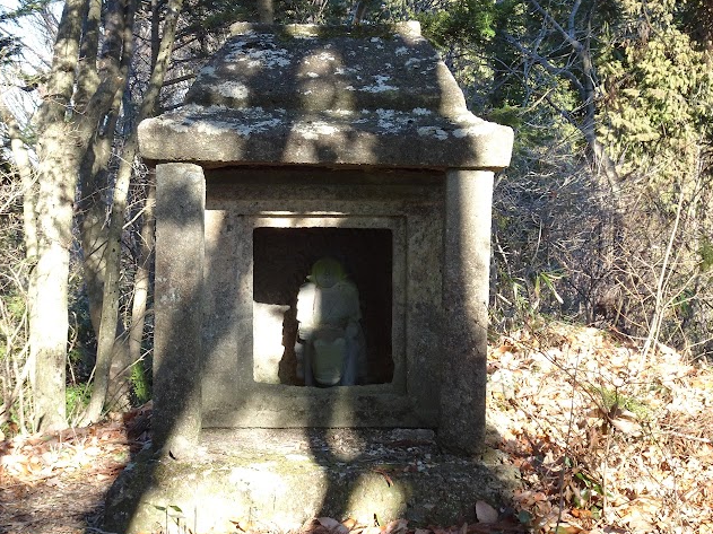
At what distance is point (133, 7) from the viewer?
31.5ft

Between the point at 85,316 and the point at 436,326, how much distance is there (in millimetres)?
9073

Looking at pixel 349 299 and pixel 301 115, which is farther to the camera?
pixel 349 299

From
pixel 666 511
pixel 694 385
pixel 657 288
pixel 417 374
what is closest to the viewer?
pixel 666 511

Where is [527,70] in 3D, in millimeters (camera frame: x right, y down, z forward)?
(2769, -3201, 11407)

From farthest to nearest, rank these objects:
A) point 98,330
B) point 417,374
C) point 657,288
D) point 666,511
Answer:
point 98,330, point 657,288, point 417,374, point 666,511

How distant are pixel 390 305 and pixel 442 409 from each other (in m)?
1.63

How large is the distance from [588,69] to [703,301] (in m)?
5.04

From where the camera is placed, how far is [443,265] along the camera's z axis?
3.79 meters

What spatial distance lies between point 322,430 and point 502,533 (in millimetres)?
1201

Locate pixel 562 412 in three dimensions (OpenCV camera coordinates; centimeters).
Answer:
(138, 98, 479)

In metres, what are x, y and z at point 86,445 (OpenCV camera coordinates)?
(-1.92, 1.27, 4.90)

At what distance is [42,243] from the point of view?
7.45m

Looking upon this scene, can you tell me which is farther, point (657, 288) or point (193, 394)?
point (657, 288)

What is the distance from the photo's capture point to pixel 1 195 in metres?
6.87

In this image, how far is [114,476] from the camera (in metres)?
4.29

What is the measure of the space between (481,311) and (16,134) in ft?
18.8

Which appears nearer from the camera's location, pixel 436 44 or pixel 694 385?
pixel 694 385

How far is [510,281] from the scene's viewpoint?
8.33m

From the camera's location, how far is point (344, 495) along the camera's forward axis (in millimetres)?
3594

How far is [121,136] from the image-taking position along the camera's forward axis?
14788 millimetres

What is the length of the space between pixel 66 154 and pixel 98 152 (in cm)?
213

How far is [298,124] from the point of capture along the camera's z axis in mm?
3660
